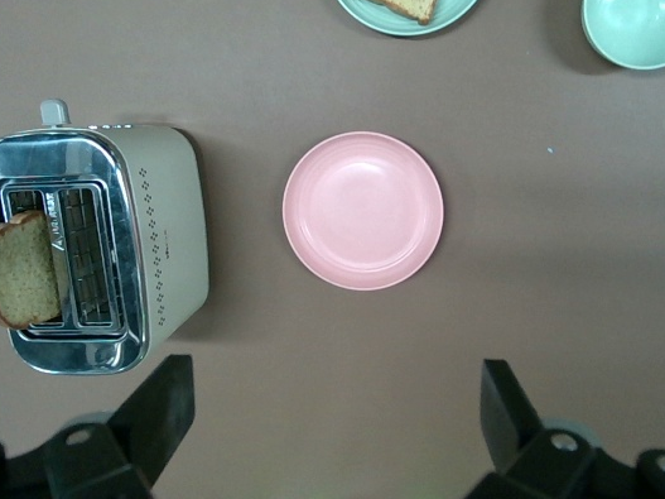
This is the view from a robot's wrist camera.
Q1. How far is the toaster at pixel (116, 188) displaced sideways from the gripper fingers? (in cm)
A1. 22.8 cm to the left

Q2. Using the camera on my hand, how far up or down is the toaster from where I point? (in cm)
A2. 4.8 cm up

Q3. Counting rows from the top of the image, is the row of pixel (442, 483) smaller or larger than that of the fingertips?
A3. larger

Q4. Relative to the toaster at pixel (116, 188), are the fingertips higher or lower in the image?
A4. lower

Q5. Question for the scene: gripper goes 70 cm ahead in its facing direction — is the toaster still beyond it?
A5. nope

